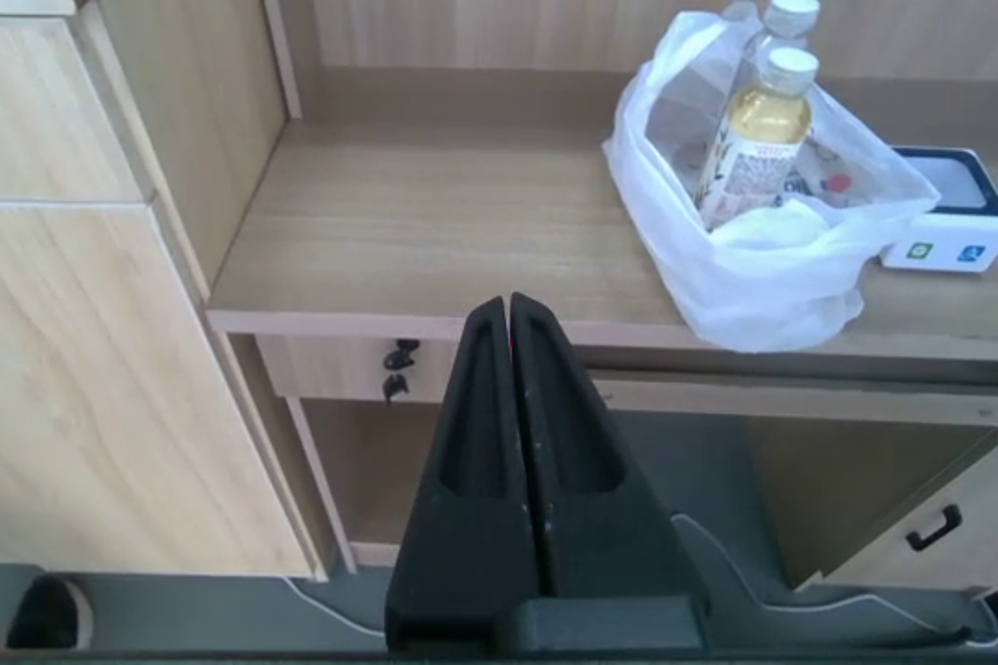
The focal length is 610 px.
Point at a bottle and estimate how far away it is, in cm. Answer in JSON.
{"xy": [766, 126], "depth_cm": 44.7}
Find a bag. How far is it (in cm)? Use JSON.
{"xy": [762, 276], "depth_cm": 41.3}
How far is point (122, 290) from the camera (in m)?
0.46
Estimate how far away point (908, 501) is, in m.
0.69
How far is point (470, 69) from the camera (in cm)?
72.1
